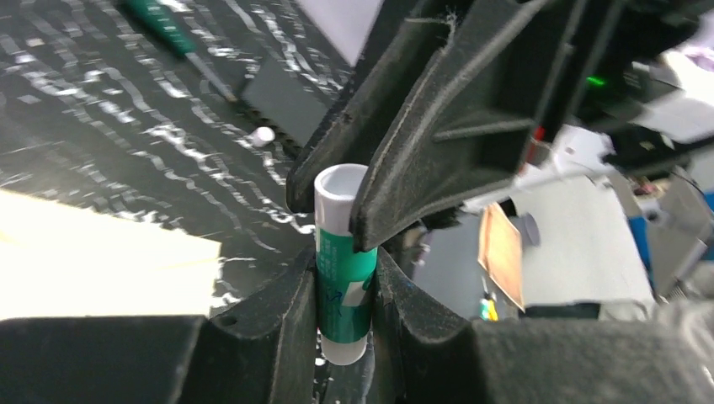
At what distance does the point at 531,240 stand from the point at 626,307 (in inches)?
60.02

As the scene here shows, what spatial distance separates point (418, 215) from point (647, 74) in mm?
206

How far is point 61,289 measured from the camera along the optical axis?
11.28 inches

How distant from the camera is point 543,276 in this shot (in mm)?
2570

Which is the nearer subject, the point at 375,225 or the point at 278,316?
the point at 278,316

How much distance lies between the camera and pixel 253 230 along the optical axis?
17.29 inches

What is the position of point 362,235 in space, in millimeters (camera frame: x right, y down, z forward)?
(3, 8, 94)

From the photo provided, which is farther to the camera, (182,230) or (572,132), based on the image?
(572,132)

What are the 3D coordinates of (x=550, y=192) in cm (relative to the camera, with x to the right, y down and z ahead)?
(162.2, -10.7, 293.6)

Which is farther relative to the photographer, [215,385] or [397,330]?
[397,330]

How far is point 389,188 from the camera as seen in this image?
0.094 m

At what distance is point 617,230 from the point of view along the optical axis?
2.436 meters

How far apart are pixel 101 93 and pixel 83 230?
0.462 ft

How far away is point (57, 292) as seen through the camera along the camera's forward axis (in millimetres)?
284

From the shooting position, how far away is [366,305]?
4.71 inches

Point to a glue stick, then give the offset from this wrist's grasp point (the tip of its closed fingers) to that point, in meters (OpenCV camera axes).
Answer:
(343, 261), offset (0.000, -0.001, -0.043)

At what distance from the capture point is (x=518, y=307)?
3.115 ft

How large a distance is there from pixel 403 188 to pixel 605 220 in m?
3.008
